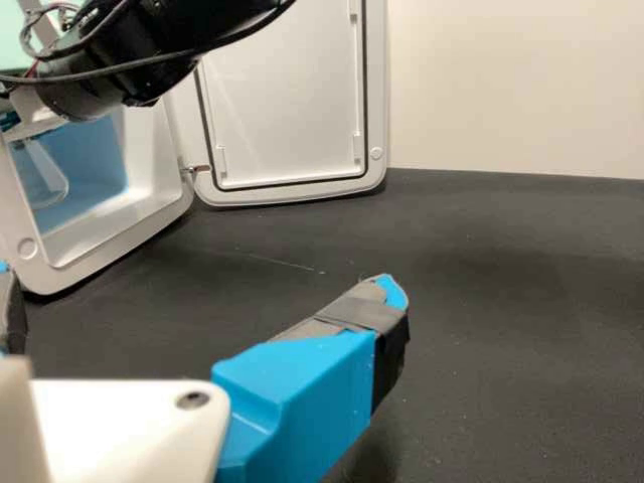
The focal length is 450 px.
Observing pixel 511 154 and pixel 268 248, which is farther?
pixel 511 154

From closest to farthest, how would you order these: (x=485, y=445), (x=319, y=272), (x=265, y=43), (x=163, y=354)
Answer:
(x=485, y=445) < (x=163, y=354) < (x=319, y=272) < (x=265, y=43)

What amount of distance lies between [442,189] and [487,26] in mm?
216

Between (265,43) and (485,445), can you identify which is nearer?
(485,445)

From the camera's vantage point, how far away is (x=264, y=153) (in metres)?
0.580

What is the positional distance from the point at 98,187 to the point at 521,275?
51.8 centimetres

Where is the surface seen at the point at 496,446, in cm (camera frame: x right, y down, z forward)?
(9.6, 11.1, 24.8)

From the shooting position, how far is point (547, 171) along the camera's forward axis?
64.7cm

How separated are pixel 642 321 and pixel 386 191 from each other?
34.8cm

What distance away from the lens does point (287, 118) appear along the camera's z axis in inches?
22.22

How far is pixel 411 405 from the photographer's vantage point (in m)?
0.277

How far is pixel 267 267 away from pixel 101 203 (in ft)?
0.854

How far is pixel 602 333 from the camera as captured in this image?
0.329 meters

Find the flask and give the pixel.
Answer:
[41, 176]

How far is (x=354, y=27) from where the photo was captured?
52.9 centimetres

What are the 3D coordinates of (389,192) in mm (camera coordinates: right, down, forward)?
(98, -70, 623)

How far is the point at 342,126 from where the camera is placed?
573 millimetres

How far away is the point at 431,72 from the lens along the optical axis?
24.99 inches
